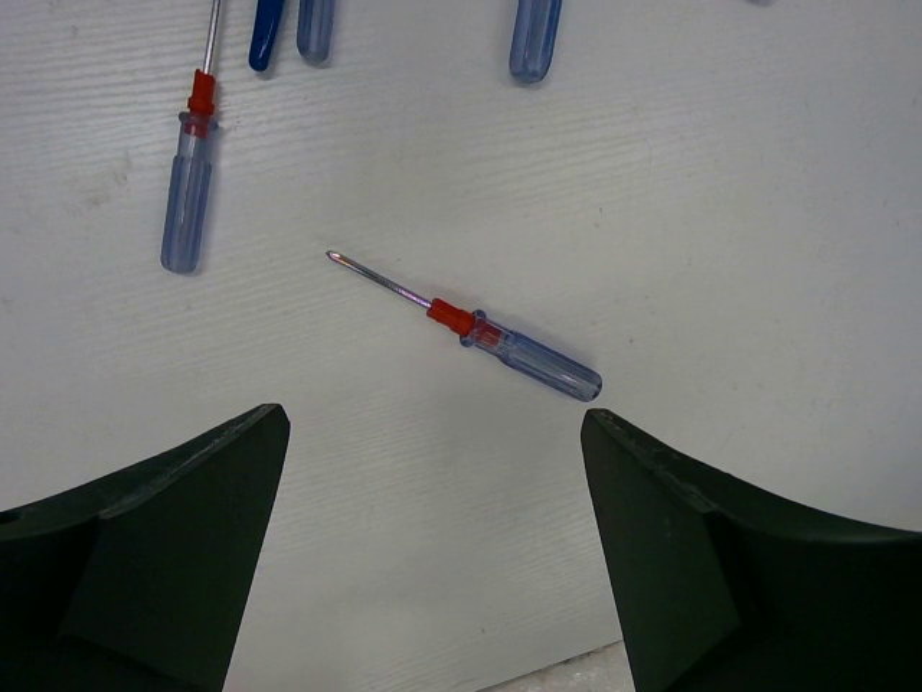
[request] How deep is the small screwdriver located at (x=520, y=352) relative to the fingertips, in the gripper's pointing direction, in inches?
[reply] 4.0
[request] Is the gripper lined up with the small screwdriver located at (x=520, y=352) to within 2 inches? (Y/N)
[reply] N
